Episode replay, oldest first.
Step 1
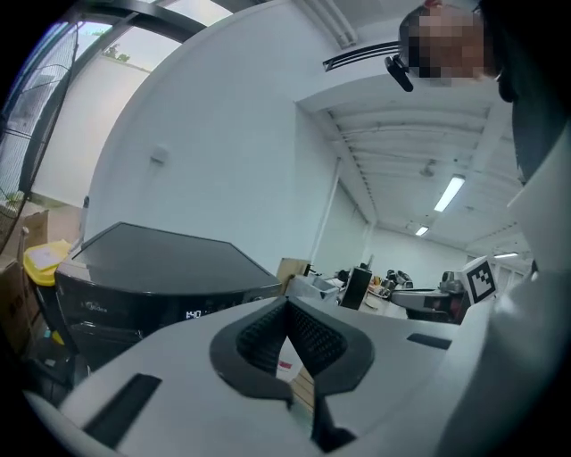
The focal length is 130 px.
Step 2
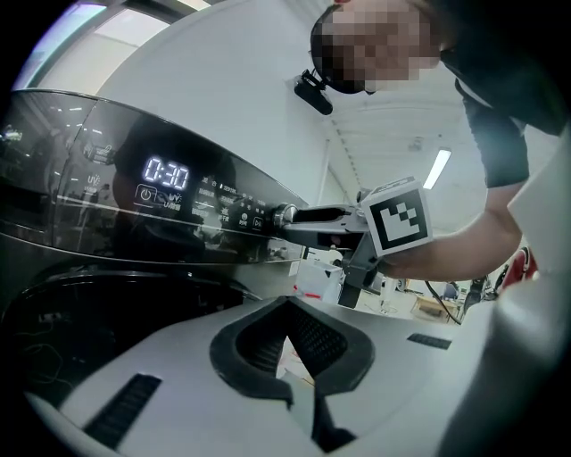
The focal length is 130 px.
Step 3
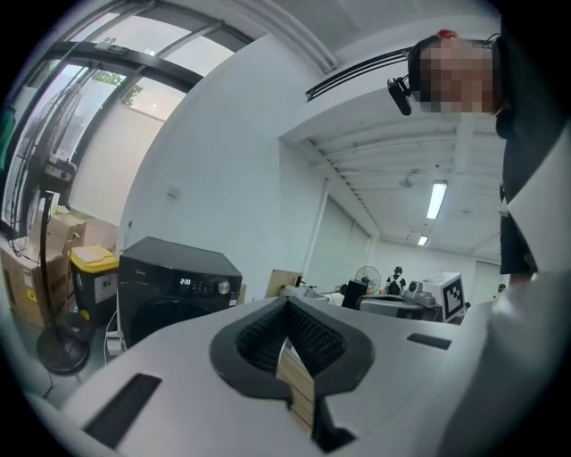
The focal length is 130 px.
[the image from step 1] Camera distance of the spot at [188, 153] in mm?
706
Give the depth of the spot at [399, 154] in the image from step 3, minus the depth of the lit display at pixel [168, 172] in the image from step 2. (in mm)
1297
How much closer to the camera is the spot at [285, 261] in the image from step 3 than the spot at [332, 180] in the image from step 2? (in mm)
1175
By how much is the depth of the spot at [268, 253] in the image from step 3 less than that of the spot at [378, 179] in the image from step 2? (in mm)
1634
